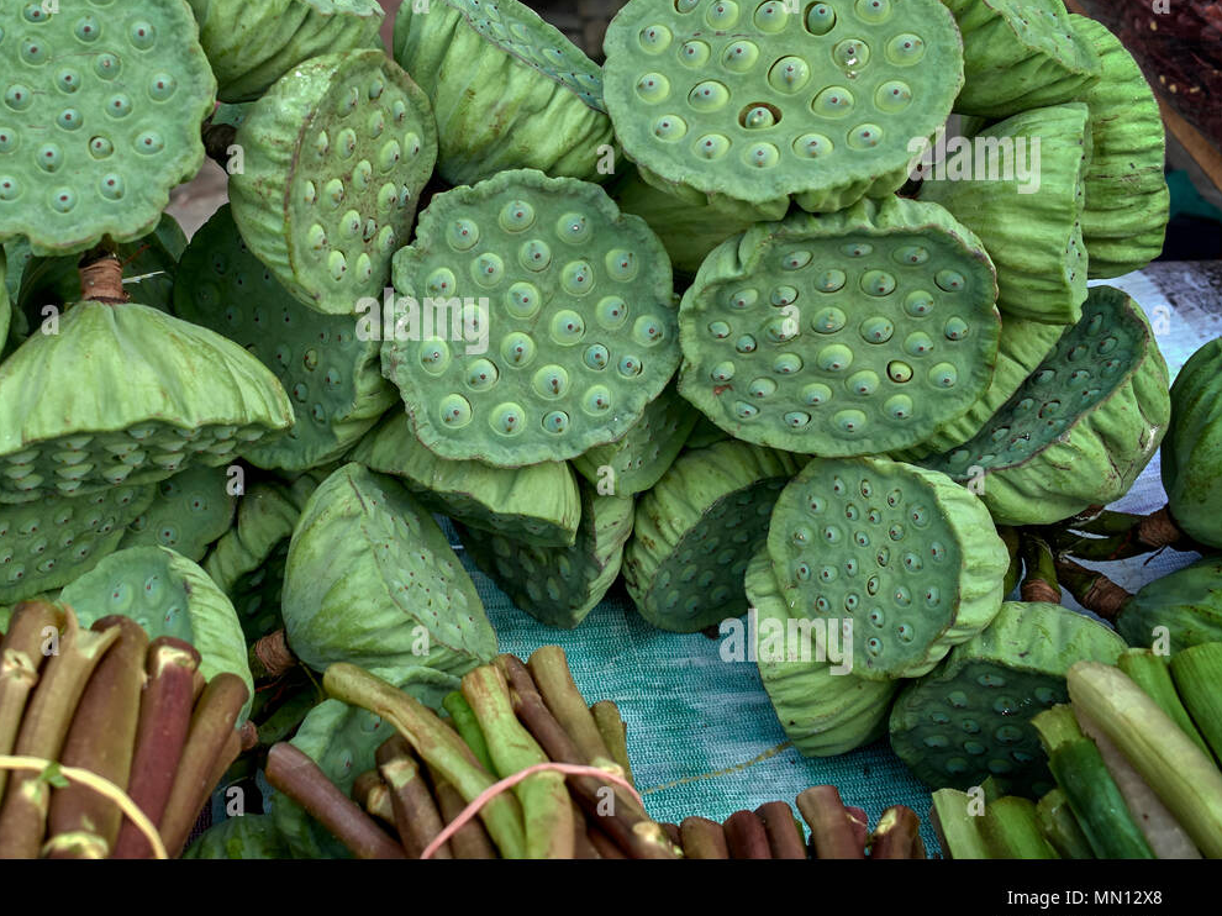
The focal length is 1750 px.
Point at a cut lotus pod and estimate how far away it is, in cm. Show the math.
Pixel: (781, 68)
Endpoints: (605, 91), (958, 46)
Apparent size = sqrt((958 - 605)^2 + (91 - 46)^2) = 356 px
Actual size: about 11.7 cm
Depth = focal length * actual size / apparent size = 1750 * 11.7 / 356 = 57.5 cm
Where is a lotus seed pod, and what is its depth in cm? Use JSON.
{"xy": [51, 91], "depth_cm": 55.2}
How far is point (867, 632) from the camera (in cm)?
60.7
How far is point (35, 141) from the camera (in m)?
0.55
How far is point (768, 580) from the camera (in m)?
0.64
